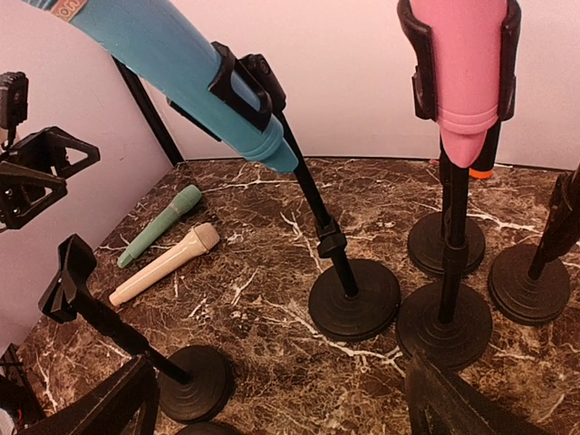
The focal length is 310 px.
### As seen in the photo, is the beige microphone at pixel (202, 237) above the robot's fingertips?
Yes.

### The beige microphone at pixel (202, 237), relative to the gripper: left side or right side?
Compared with the jaws, the beige microphone at pixel (202, 237) is off to the left.

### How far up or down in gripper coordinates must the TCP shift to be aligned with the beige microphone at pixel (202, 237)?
In gripper coordinates, the vertical correction needed to align with the beige microphone at pixel (202, 237) is 6.5 inches down.

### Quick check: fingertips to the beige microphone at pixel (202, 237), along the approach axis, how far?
Only counting the approach direction, the beige microphone at pixel (202, 237) is forward of the fingertip plane by 15.2 inches.

